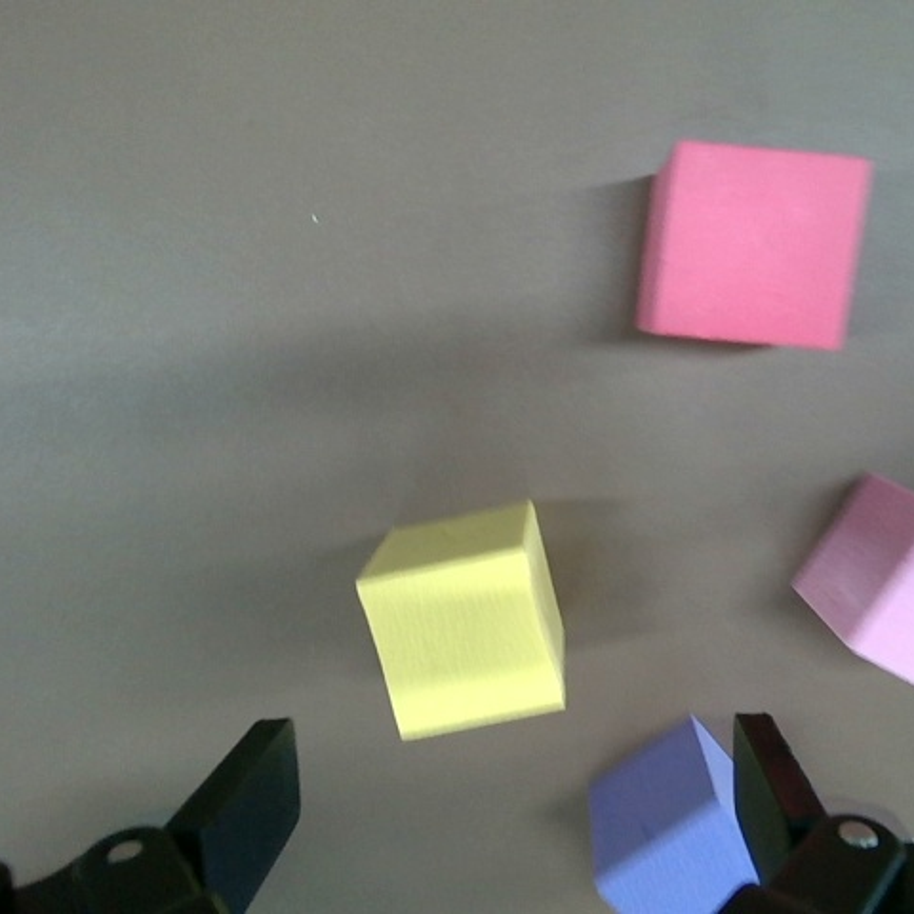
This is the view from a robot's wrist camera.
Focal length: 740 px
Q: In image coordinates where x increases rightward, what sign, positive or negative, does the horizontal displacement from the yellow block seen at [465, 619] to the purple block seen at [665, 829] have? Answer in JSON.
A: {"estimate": "positive"}
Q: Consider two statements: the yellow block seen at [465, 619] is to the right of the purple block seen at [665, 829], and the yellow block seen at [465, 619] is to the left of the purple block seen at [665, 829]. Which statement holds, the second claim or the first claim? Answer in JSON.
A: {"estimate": "the second claim"}
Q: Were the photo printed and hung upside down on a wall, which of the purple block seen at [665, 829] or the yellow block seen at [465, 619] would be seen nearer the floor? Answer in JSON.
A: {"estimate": "the yellow block"}
